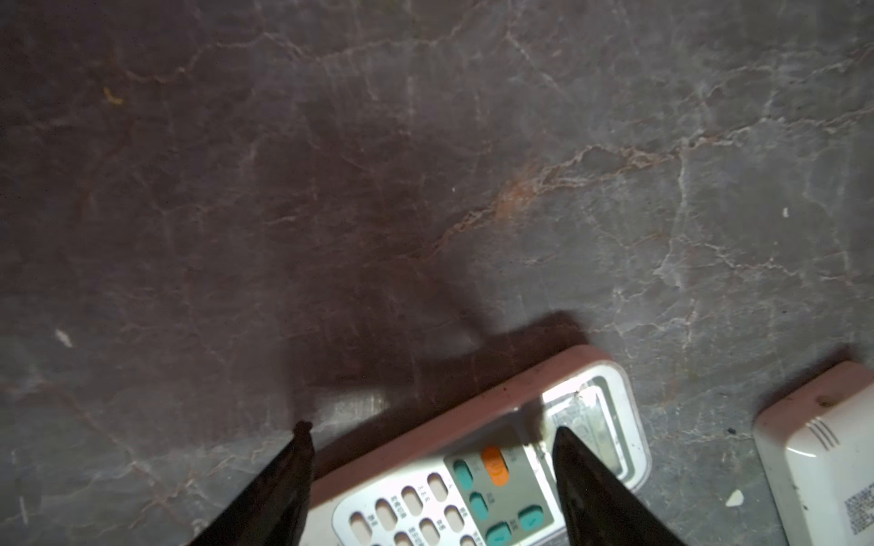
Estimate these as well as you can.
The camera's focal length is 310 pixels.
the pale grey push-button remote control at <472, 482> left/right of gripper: right
